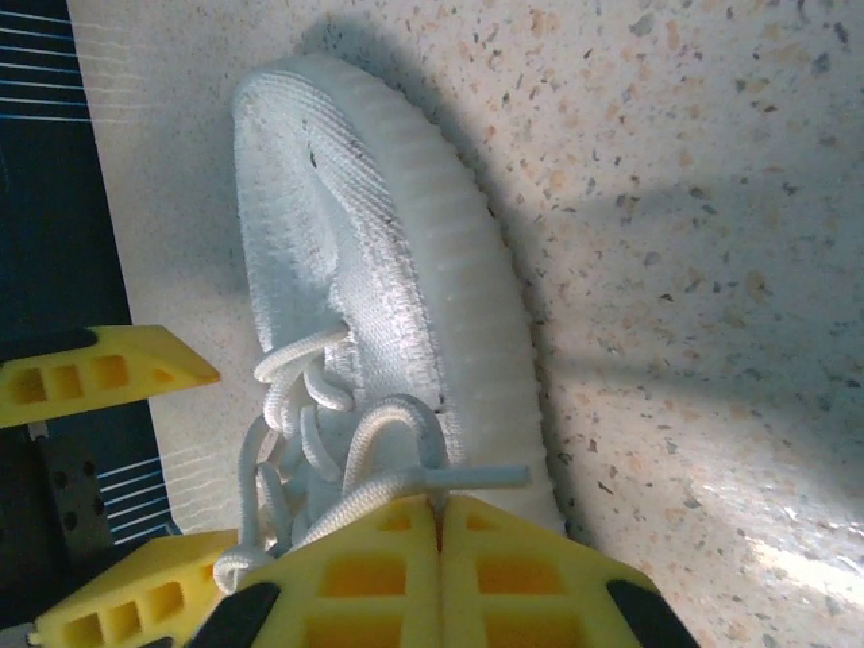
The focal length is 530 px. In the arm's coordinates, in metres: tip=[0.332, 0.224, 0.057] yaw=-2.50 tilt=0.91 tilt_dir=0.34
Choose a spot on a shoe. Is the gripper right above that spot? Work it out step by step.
Shoe: at (385, 286)
Where the gripper would land: (601, 448)
Error right in the image ~ -0.042 m
Error up in the image ~ 0.037 m
Image right, in the arm's axes = (cos(yaw), sin(yaw)) = (cos(-2.50), sin(-2.50)) = (-0.801, -0.598)
Image up, in the arm's axes = (-sin(yaw), cos(yaw)) = (0.598, -0.801)
Move = error right * image right + error up * image up = -0.042 * (-0.801, -0.598) + 0.037 * (0.598, -0.801) = (0.056, -0.005) m
Goal = tip + move = (0.332, 0.224) + (0.056, -0.005) = (0.388, 0.219) m
Length of the move = sqrt(0.056**2 + (-0.005)**2) = 0.056 m
Lined up (within 0.02 m)? 0.056 >= 0.02, so no
